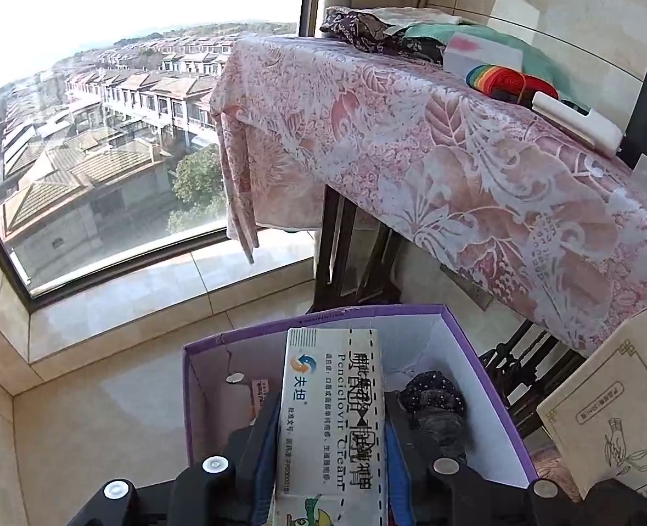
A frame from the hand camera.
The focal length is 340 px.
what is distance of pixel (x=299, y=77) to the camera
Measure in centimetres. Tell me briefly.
Roughly 37.5 centimeters.
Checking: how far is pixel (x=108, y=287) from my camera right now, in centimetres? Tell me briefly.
I'd estimate 84.9 centimeters.
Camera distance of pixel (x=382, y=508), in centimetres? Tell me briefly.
Close to 7.5 centimeters.
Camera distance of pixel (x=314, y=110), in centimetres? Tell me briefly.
The depth is 36.5 centimeters.
